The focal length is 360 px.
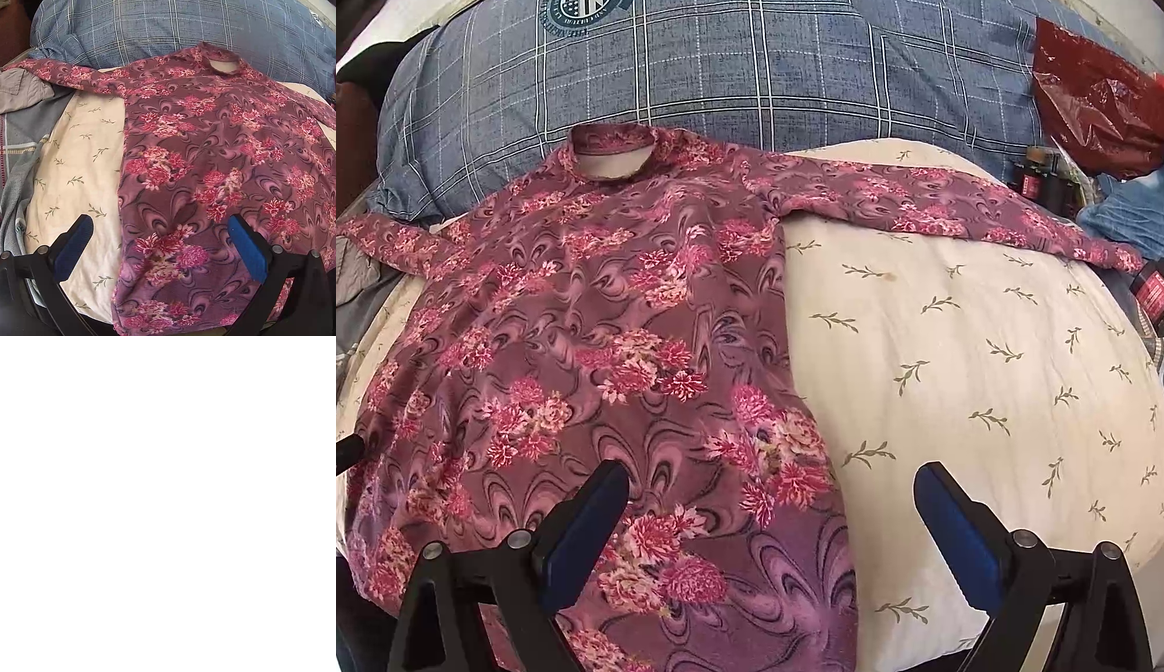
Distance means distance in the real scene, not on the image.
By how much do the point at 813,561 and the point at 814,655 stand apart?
4.5 cm

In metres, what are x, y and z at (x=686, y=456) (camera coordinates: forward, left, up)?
(0.150, 0.029, -0.053)

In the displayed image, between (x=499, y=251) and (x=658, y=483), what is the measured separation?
282 mm

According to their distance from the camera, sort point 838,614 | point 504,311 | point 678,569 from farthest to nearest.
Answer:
point 504,311
point 678,569
point 838,614

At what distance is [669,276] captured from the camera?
0.228 metres

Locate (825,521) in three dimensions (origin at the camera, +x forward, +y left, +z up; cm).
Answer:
(11.4, -2.7, -6.7)

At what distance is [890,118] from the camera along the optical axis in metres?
0.383

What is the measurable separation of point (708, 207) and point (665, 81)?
27.2 centimetres

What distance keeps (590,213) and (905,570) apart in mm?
369

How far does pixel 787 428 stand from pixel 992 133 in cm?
55.1

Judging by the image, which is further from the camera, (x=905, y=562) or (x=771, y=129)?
(x=771, y=129)

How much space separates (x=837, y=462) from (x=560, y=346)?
16.5cm

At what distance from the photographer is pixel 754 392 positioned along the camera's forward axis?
14.2cm

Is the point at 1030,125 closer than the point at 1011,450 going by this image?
No

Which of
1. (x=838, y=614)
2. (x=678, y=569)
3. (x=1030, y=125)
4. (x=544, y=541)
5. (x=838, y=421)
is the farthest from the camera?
(x=1030, y=125)

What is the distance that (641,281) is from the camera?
0.226 metres

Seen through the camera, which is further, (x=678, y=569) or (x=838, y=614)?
(x=678, y=569)

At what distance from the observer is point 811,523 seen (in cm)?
11.4

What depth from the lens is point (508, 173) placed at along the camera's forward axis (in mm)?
422

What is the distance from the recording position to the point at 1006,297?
196 mm

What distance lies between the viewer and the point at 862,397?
16.5 centimetres

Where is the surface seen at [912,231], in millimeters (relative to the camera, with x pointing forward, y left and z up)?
(249, -125, 83)

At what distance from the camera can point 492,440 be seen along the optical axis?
0.517 feet
